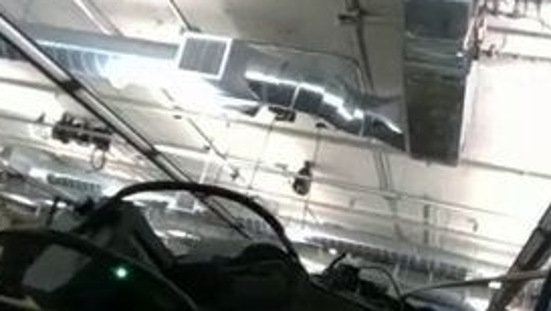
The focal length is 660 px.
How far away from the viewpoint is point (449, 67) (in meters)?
3.339

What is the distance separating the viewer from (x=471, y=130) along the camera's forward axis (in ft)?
13.948

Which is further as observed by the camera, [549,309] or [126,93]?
[126,93]

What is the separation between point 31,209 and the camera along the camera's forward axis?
5776 mm

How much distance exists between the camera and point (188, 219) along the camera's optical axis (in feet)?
17.261

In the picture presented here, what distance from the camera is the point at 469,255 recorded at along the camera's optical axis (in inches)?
214.78

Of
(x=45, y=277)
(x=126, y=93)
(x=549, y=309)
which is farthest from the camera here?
(x=126, y=93)

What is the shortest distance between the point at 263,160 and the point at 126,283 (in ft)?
16.764

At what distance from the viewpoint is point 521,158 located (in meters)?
4.360

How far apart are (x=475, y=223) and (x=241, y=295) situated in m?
5.273

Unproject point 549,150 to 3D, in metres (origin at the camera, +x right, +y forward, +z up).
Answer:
(1.725, 4.153, 0.024)

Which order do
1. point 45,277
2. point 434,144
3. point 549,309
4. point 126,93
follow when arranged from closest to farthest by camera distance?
1. point 45,277
2. point 549,309
3. point 434,144
4. point 126,93

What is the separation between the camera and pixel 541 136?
159.48 inches

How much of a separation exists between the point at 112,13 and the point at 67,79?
2.244 feet

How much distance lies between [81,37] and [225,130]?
5.036 ft

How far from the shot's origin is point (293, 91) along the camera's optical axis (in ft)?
13.276

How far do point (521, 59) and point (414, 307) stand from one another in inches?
98.49

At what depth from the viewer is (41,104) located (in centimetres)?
552.1

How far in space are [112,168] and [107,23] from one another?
63.73 inches

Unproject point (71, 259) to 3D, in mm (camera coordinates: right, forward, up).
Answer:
(-113, 356, -58)

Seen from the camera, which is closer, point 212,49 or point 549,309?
point 549,309

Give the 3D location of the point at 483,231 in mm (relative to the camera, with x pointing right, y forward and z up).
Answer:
(1736, 5449, -639)
